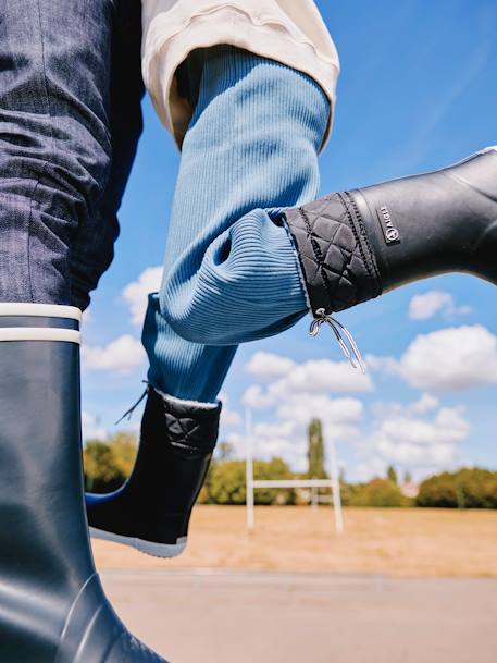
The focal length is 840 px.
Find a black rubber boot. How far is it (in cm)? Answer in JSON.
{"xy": [160, 478], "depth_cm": 128.2}
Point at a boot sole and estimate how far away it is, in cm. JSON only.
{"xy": [143, 543], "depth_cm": 133.0}
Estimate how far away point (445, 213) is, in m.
0.995
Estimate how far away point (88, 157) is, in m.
1.012
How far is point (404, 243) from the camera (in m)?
0.987
